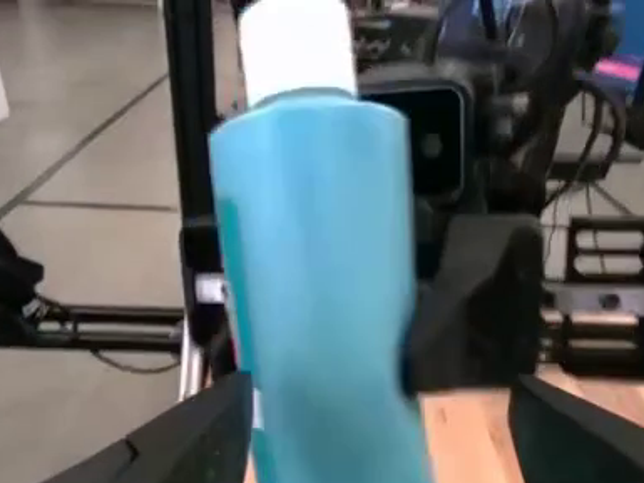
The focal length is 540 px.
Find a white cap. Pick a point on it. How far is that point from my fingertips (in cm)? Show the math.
Where the fingertips would meet: pixel (383, 396), depth ≈ 10.9 cm
White cap: pixel (295, 40), depth ≈ 12.1 cm
Forward = object depth - fingertip depth = 12.1 - 10.9 = 1.2 cm
Right of the fingertips ≈ -1.9 cm
Down from the fingertips ≈ -7.8 cm
Distance = √(forward² + right² + down²) = √(1.2² + (-1.9)² + (-7.8)²) = 8.1 cm
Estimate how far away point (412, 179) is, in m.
0.213
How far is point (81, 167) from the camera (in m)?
3.581
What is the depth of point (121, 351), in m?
0.685
